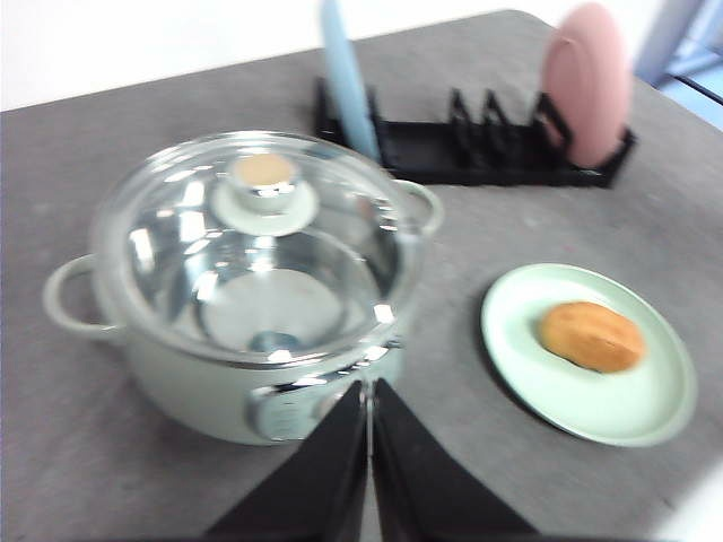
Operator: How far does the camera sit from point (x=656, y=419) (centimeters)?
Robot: That's 47 cm.
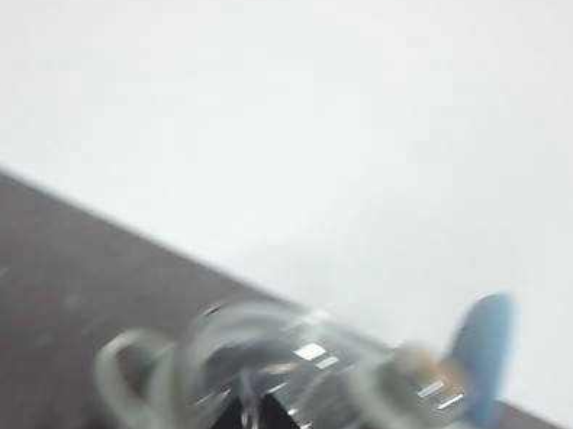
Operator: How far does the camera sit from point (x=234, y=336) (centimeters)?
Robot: That's 39 cm.
